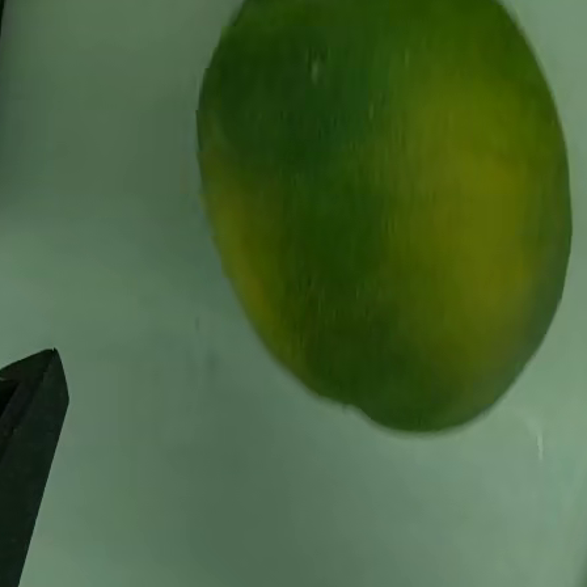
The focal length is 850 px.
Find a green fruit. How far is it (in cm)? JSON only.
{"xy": [385, 185], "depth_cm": 13.0}
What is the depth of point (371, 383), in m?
0.15
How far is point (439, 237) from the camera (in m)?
0.13
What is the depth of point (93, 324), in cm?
20.0
